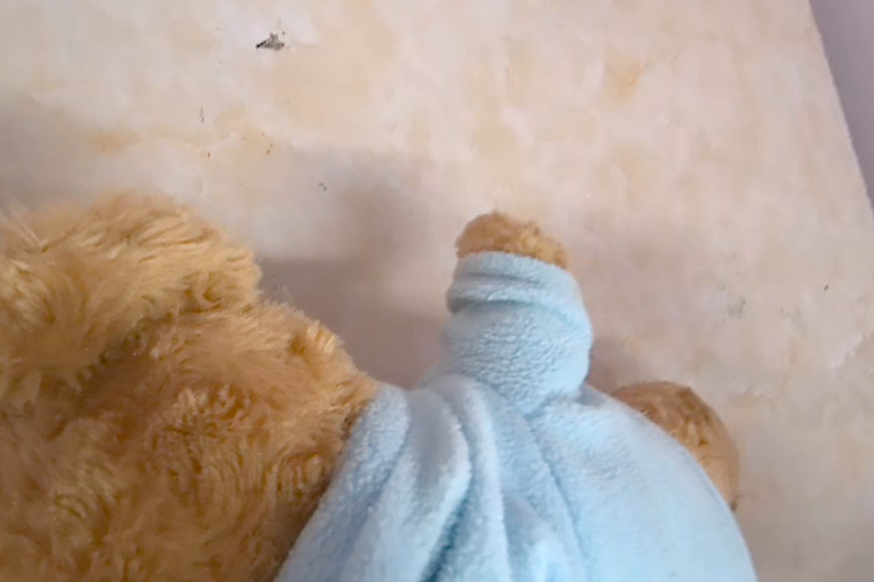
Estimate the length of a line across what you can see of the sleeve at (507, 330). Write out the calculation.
Physical size ≈ 3.7 cm
Edge pixels: (448, 320), (591, 345)
Apparent size = √((591 − 448)² + (345 − 320)²) = 145 px
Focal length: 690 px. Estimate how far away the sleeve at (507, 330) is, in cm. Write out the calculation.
Distance from the camera = focal length × physical size / apparent size = 690 × 3.7 / 145 = 17.6 cm
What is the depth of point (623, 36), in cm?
43.2
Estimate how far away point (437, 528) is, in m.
0.119
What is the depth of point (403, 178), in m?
0.304
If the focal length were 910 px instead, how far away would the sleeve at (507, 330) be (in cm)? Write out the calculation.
Distance from the camera = focal length × physical size / apparent size = 910 × 3.7 / 145 = 23.2 cm
